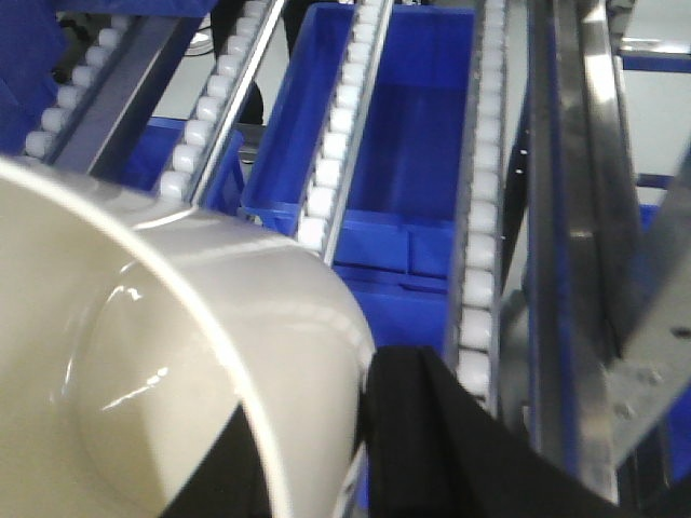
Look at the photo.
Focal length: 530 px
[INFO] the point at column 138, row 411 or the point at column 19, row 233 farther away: point at column 138, row 411
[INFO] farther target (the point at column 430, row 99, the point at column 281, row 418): point at column 430, row 99
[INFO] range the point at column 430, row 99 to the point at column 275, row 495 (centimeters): 108.9
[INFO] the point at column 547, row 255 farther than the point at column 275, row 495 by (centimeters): 38.2
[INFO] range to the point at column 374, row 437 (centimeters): 8.9
